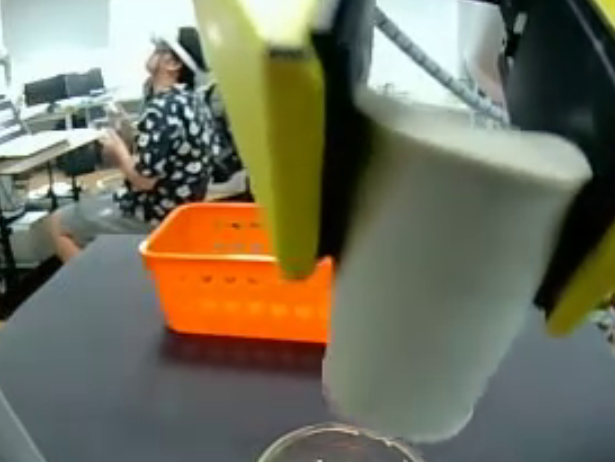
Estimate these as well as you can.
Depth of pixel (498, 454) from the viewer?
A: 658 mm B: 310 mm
B
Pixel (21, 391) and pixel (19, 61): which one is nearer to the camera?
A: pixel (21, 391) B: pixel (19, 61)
A
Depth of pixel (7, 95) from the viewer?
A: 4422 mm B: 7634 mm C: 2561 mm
C
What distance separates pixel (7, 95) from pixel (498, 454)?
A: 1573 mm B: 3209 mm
B
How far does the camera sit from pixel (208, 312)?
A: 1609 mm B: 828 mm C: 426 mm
C
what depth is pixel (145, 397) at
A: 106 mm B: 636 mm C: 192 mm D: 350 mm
D
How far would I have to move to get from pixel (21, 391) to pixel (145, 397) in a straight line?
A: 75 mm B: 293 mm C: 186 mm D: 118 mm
D
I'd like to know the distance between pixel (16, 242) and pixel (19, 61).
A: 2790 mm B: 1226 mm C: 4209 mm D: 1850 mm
C
